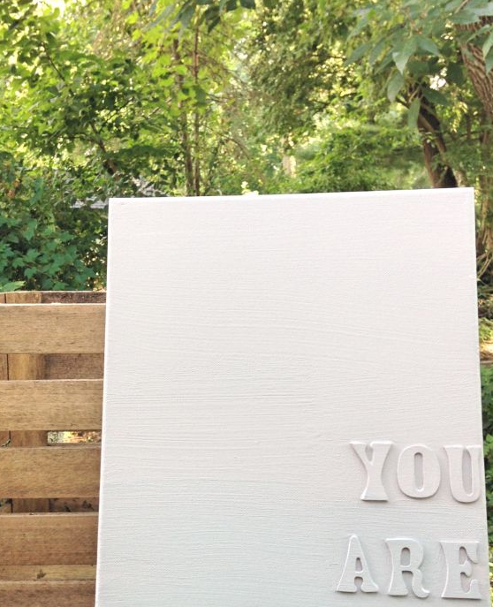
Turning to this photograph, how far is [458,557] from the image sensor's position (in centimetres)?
156

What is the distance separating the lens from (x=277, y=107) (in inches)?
371

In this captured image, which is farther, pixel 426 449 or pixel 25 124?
pixel 25 124

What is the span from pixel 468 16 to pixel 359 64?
5431mm

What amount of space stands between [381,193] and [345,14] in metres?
6.42

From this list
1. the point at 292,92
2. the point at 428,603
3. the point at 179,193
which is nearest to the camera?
the point at 428,603

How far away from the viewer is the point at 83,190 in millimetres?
5305

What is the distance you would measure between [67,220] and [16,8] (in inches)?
74.1

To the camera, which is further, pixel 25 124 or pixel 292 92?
pixel 292 92

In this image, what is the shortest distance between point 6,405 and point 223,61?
7653mm

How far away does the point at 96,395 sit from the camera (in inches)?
72.7

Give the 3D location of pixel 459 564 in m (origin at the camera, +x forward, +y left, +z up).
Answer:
(1.56, -0.41, -0.50)

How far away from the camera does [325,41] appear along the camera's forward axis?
8.35 m

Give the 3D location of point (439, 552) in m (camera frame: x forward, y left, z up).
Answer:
(1.57, -0.38, -0.49)

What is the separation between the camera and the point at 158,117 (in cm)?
572

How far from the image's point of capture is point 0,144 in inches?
201

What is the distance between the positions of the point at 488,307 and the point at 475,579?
24.7 feet

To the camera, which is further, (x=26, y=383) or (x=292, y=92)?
(x=292, y=92)

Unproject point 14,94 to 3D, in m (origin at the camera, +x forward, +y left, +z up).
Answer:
(6.18, 1.79, 1.61)

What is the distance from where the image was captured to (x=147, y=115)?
5.76 meters

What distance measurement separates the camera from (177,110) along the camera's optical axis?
5.88 meters

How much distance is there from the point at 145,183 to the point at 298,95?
4.04m

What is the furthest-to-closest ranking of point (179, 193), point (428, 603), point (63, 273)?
point (179, 193) → point (63, 273) → point (428, 603)
